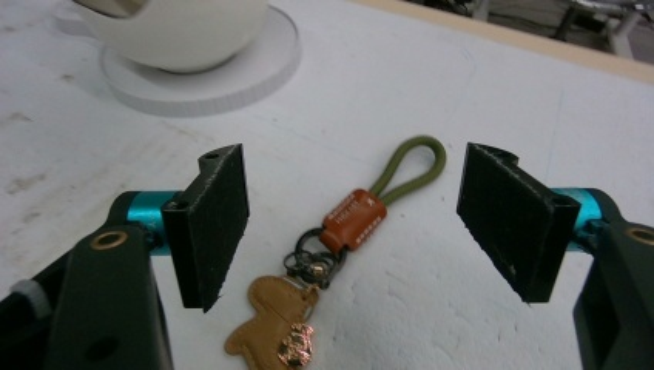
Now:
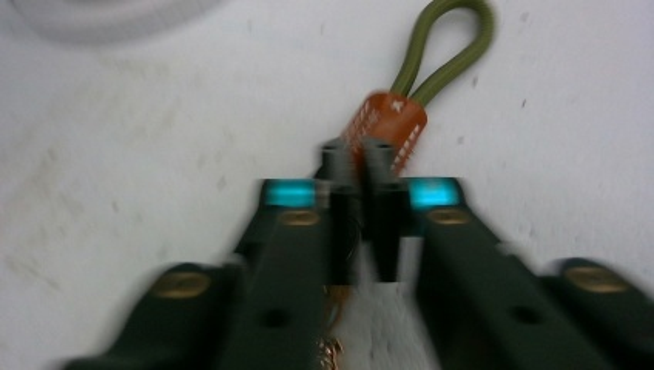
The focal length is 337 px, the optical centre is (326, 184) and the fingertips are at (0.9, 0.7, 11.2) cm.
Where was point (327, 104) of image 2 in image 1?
[324, 182]
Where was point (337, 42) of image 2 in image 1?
[334, 143]
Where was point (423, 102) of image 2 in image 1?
[387, 203]
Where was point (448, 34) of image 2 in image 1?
[414, 162]
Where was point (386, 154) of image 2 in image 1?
[356, 230]
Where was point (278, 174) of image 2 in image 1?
[286, 222]
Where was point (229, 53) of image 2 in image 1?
[258, 136]
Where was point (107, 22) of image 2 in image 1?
[177, 101]
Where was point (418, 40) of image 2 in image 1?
[395, 162]
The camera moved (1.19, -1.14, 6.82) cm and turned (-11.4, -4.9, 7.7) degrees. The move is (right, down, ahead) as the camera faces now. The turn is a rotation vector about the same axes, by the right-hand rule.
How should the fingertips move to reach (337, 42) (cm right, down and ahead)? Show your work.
In image 1: (334, 143)
Lens distortion: small
Without the rotation = (334, 143) rotated by (11.4, 4.9, -7.7) degrees = (353, 69)
Parallax in y = 69 - 42 = 27 px
Pixels from centre = 69 - 184 = -115 px
Depth = (focal length · move down - pixels from centre · move ahead) / parallax = (337 · (-1.14) - (-115) · 6.82) / 27 = (-384.18 - (-784.3)) / 27 = 400.12 / 27 = 14.8 cm
Right of the camera = (x - centre x) · depth / focal length = (337 - 326) · 14.8 / 337 = 0.5 cm
Down from the camera = (y - centre y) · depth / focal length = (42 - 184) · 14.8 / 337 = -6.2 cm
Offset = (right, down, depth) - fingertips = (0.5, -6.2, 14.8) - (0.9, 0.7, 11.2) = (-0.4, -6.9, 3.6) cm
Between the fingers? no
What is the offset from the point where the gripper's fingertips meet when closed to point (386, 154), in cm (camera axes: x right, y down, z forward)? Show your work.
In image 1: (356, 230)
Lens distortion: small, but there's too little parallax to triangulate reliably
Depth by eye ≈ 9.4 cm
Right of the camera = (x - centre x) · depth / focal length = (386 - 326) · 9.4 / 337 = 1.7 cm
Down from the camera = (y - centre y) · depth / focal length = (154 - 184) · 9.4 / 337 = -0.8 cm
Offset = (right, down, depth) - fingertips = (1.7, -0.8, 9.4) - (0.9, 0.7, 11.2) = (0.8, -1.5, -1.8) cm
Between the fingers? no
